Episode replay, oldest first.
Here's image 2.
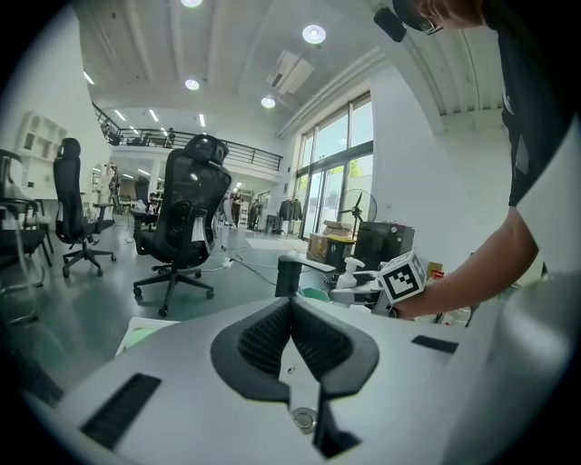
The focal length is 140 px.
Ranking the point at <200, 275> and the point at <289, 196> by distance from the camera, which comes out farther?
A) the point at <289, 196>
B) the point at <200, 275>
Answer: A
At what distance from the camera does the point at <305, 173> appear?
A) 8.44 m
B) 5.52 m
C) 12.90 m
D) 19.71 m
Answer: B
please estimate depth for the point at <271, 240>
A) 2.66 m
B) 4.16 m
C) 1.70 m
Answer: B
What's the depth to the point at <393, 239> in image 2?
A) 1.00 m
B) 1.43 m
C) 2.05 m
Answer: B
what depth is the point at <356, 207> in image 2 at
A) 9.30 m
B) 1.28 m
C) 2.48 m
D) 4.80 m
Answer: C
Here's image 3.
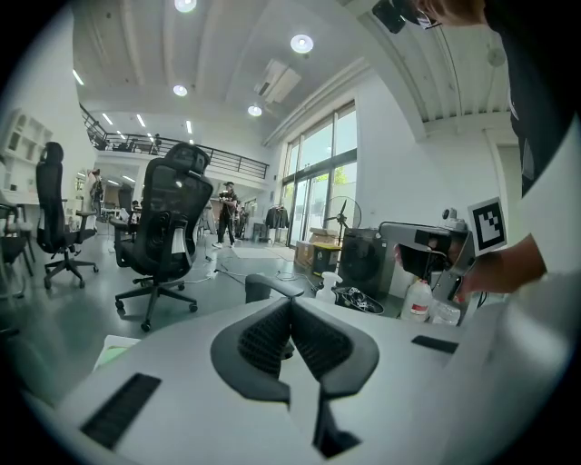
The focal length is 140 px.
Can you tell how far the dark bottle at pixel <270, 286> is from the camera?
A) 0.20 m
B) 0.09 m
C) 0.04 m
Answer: A
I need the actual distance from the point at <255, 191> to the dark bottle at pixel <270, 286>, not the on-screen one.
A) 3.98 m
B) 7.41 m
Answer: B
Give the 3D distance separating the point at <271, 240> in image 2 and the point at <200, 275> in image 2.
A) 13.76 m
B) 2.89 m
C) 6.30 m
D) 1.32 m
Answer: B
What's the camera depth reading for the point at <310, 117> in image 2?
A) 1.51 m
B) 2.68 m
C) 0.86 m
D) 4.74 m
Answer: D
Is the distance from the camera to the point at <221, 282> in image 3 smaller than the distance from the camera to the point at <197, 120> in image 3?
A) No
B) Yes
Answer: B
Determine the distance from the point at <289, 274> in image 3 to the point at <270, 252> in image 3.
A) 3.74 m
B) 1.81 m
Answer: B
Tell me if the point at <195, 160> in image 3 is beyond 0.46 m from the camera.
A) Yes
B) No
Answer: A
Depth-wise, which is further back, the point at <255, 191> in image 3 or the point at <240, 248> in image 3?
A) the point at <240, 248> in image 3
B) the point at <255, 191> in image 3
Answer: B
